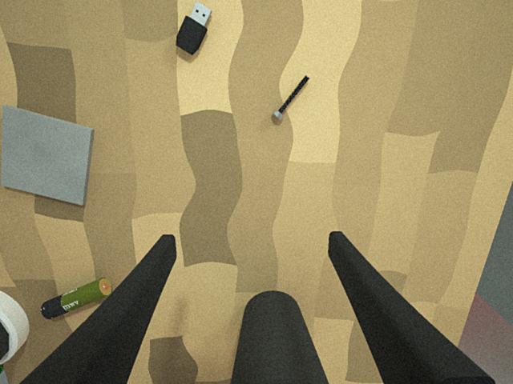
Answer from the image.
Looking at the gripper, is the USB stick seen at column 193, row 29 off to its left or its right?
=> Left
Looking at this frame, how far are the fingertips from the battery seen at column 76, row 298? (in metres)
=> Approximately 0.228 m
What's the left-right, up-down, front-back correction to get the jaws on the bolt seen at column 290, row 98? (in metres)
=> Right 0.031 m, then up 0.068 m, then forward 0.117 m
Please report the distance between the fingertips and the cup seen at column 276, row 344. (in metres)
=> Approximately 0.125 m
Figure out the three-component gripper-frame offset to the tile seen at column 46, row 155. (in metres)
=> Left 0.170 m, then up 0.023 m, then forward 0.119 m
